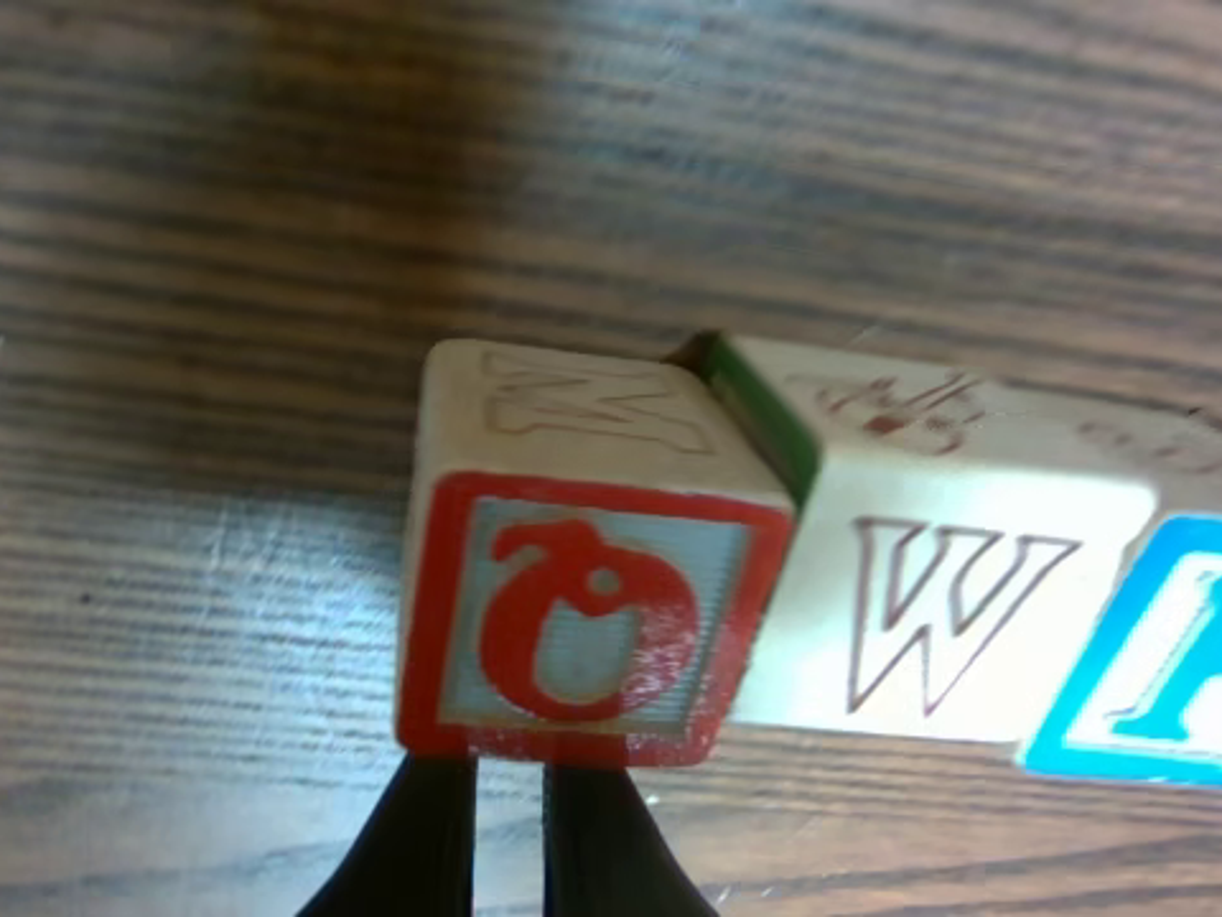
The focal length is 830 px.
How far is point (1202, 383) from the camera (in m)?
0.097
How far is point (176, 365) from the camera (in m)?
0.088
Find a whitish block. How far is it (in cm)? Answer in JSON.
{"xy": [602, 505], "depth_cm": 6.4}
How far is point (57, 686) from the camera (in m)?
0.106
